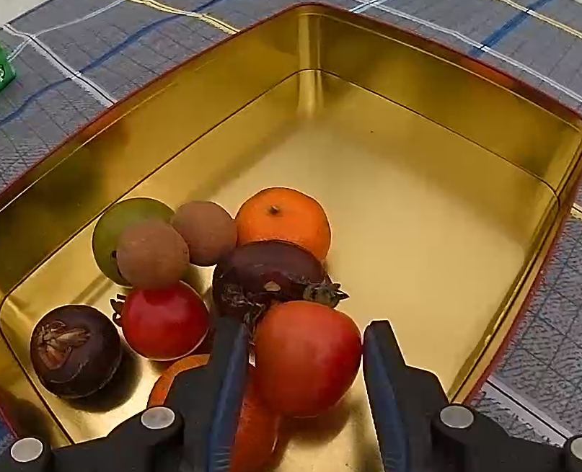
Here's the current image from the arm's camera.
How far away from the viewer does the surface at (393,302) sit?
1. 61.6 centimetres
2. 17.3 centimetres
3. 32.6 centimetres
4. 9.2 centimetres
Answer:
2
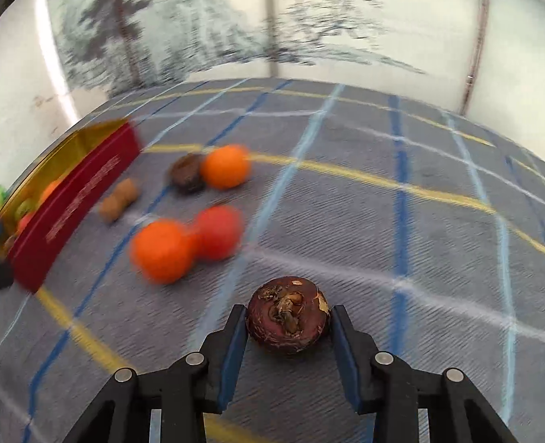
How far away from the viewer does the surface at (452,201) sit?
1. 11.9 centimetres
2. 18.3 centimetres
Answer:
2
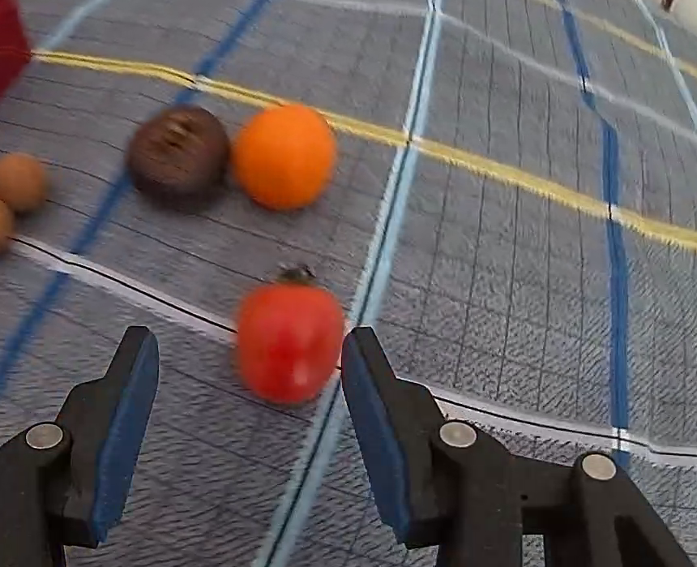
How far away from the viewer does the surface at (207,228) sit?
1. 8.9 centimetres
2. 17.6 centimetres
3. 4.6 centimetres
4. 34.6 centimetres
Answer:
2
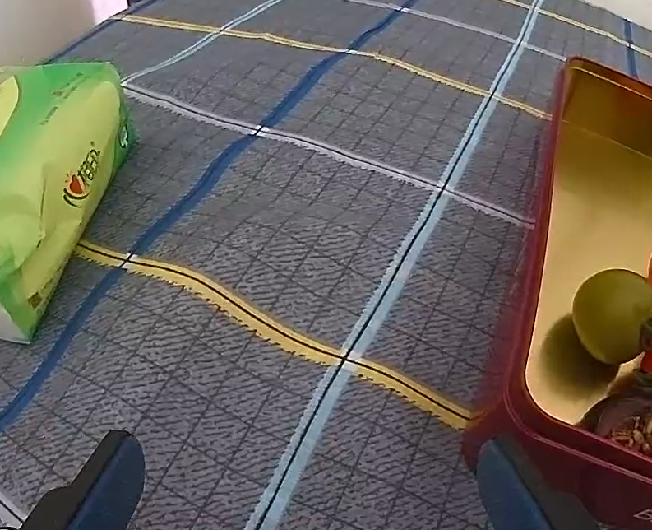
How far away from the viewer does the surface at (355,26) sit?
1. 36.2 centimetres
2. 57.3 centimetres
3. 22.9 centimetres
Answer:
1
